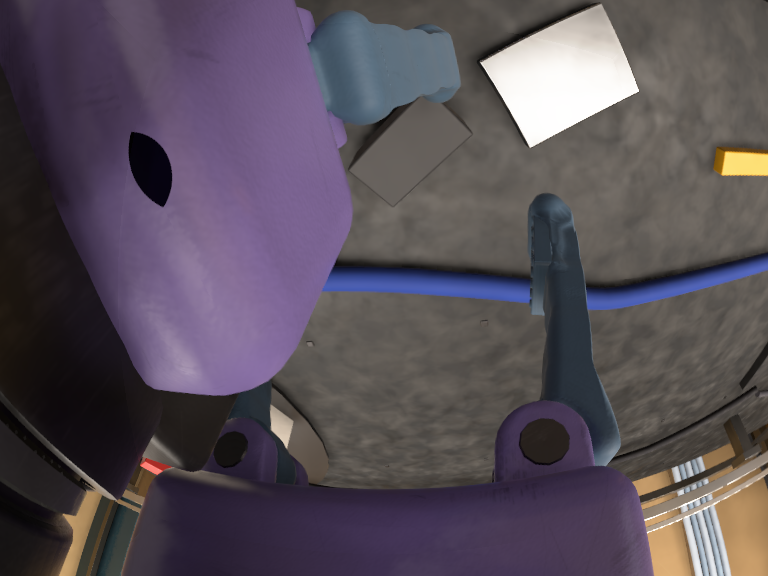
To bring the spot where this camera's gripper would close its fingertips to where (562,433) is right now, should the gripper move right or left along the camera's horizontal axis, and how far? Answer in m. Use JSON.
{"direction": "right", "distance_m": 0.025}

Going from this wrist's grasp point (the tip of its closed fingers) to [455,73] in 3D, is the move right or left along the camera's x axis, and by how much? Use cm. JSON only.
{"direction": "right", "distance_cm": 1.9}

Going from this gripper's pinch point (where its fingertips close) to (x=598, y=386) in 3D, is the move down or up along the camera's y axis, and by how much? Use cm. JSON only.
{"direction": "down", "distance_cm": 3.7}

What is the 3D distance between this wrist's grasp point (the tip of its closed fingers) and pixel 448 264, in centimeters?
24.1

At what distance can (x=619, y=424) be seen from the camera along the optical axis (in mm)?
602

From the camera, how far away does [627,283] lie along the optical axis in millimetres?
360

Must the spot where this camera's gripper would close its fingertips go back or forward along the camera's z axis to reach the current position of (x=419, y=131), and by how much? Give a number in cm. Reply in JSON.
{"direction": "forward", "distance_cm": 9.7}

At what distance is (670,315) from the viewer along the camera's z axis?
38.9 centimetres

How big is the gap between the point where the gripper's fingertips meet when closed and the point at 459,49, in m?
0.209

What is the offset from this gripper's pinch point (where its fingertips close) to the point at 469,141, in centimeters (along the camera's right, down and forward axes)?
(7.0, -11.4, 14.4)

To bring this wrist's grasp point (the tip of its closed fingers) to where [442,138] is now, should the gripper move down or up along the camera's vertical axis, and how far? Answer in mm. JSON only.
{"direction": "up", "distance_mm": 94}

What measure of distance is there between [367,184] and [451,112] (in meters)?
0.087

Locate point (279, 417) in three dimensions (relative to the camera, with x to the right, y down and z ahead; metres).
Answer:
(-0.193, 0.239, 0.574)

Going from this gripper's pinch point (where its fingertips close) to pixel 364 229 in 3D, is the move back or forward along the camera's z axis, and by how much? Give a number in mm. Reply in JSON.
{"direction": "forward", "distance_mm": 211}

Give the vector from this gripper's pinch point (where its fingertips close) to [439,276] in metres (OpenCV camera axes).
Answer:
(0.052, 0.005, 0.220)

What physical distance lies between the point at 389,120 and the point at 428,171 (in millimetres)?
53

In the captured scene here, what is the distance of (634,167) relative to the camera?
0.268 metres

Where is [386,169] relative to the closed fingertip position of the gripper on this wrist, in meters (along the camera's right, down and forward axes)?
(-0.005, -0.075, 0.118)

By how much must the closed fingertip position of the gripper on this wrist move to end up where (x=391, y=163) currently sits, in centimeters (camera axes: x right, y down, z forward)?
(-0.1, -7.9, 11.5)
